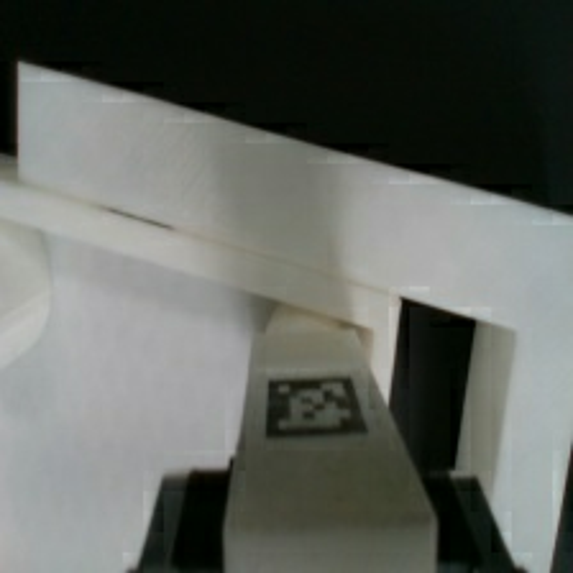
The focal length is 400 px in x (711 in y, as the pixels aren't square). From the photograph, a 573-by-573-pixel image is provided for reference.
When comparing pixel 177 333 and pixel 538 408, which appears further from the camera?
pixel 177 333

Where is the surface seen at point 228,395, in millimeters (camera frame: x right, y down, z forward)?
(-23, 24, 152)

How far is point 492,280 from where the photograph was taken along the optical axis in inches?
4.53

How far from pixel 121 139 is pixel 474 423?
0.406 ft

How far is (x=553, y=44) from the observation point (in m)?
0.130

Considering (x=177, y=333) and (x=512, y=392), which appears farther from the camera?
(x=177, y=333)

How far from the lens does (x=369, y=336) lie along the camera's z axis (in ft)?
0.395

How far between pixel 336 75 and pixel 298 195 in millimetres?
35

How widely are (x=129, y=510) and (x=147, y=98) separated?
0.095m

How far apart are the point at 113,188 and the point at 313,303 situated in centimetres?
6.3

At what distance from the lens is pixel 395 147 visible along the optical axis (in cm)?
13.8

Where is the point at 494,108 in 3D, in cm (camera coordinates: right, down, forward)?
(6.7, -3.2, 13.4)

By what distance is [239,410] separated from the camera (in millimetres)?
153

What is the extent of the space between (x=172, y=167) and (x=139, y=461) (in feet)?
0.244

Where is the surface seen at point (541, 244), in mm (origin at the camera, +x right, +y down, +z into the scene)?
(70, -6, 113)

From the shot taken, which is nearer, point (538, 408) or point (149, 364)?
point (538, 408)

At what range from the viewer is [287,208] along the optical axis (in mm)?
118

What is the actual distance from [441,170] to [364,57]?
0.034 meters

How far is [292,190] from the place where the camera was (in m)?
0.117

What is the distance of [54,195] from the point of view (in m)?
0.123

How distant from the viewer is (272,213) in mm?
118
